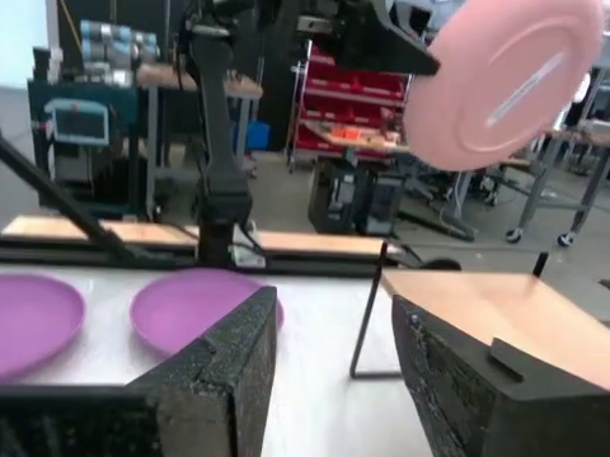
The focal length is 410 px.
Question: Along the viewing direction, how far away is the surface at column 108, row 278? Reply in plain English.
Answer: Roughly 22.6 inches from the viewpoint.

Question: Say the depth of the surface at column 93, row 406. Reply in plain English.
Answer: The camera is 1.4 inches from the surface at column 93, row 406.

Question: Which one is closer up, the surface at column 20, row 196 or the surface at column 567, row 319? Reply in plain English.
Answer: Closer: the surface at column 567, row 319

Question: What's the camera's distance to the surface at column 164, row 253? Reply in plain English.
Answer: Roughly 25.7 inches from the viewpoint.

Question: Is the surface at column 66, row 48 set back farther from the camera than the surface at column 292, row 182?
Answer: No.

